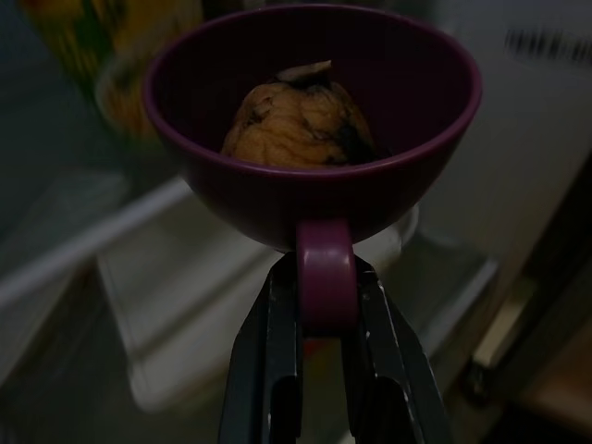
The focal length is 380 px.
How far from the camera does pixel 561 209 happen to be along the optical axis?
1.079ft

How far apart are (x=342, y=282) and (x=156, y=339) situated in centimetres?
20.6

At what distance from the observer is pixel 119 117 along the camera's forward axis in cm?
18.2

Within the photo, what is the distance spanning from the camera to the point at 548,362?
0.428m

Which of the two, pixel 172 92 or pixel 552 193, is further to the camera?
pixel 552 193

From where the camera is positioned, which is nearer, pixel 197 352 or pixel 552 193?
pixel 197 352

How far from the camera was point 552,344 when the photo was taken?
0.408m

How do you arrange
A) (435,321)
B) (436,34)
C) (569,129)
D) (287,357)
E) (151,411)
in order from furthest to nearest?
(435,321)
(569,129)
(151,411)
(436,34)
(287,357)

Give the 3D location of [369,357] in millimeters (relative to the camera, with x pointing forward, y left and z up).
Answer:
(70, -13, -26)

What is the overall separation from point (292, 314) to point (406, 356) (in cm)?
2.4

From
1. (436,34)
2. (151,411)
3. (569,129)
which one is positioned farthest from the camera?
(569,129)

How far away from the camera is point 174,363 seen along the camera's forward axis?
0.757ft

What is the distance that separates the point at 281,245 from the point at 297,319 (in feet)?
0.123

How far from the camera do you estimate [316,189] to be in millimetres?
80

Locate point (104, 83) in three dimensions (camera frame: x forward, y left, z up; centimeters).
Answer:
(16.8, 8.7, 6.2)

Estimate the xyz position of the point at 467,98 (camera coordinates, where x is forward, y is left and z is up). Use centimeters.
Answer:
(10.1, -4.6, 3.3)

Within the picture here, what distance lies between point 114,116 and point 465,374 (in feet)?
1.982

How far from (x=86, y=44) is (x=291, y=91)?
0.091m

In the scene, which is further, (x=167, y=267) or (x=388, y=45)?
(x=167, y=267)

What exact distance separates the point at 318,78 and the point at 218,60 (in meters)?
0.038

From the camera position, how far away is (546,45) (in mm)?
265

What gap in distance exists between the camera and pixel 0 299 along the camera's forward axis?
0.148m

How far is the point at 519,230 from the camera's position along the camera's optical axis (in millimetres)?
367
